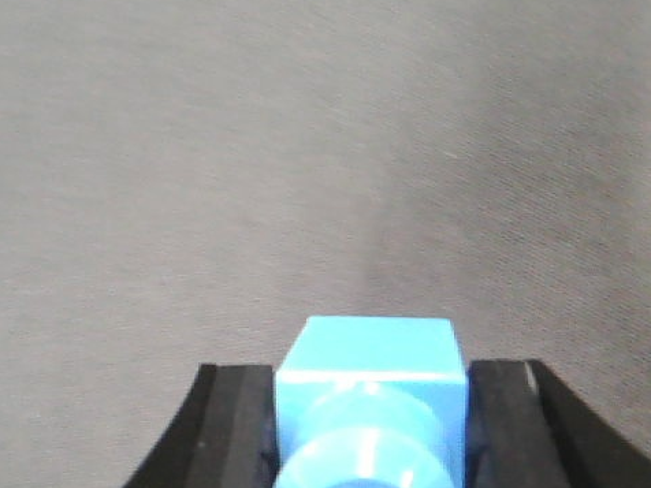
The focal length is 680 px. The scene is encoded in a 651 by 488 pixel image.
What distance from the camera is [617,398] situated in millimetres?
232

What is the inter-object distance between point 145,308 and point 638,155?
19.5 centimetres

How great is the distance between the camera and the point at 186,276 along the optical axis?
0.272 meters

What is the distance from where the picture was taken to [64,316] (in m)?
0.281

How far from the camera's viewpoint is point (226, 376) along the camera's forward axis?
0.112m

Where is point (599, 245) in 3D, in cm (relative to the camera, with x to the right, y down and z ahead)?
(9.8, 0.1, 23.8)

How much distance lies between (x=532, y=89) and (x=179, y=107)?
14.0 centimetres

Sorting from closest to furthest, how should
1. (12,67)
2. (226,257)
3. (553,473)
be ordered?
(553,473)
(226,257)
(12,67)

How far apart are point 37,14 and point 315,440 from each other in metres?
0.269

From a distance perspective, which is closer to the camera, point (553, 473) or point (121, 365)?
point (553, 473)

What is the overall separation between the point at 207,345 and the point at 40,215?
0.090 m

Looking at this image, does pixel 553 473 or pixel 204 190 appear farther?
pixel 204 190

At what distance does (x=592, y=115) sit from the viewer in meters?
0.244

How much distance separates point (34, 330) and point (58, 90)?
100 millimetres

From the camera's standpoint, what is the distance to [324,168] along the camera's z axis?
0.869 ft

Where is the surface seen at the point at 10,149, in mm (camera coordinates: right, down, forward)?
(-131, -40, 295)

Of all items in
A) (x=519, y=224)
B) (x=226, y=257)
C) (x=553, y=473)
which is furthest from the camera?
(x=226, y=257)

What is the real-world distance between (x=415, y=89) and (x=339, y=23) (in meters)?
0.041

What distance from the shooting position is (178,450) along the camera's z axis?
0.311 ft

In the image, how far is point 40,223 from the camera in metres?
0.288

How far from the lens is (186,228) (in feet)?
0.901

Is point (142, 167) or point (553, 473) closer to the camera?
point (553, 473)

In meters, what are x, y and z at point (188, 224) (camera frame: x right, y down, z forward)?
(-0.054, -0.008, 0.274)
